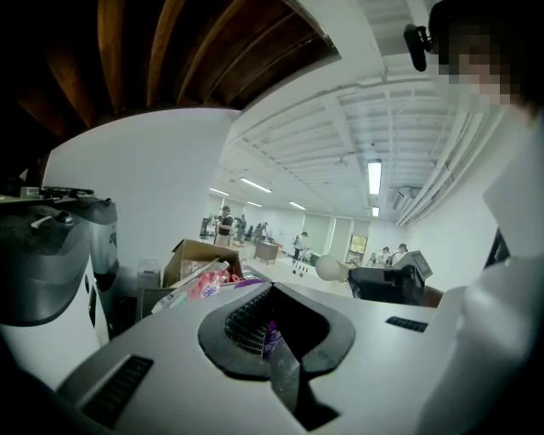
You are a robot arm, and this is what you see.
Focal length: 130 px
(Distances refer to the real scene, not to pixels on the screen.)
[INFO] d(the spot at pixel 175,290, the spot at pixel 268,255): 4.08 metres
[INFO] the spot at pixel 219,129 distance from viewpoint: 1.25 metres
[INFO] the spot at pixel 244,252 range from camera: 4.49 metres
